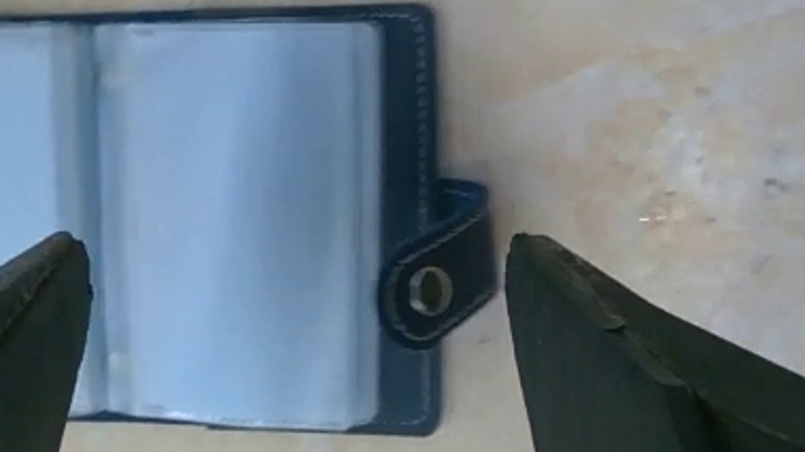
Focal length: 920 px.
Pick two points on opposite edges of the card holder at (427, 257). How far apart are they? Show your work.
Real span ≈ 9.7 cm
Opposite edges: (150, 13), (161, 416)
Apparent span = √((161 - 150)² + (416 - 13)²) = 403 px
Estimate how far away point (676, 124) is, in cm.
20.9
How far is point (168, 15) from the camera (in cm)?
22.0
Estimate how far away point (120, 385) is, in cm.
22.3
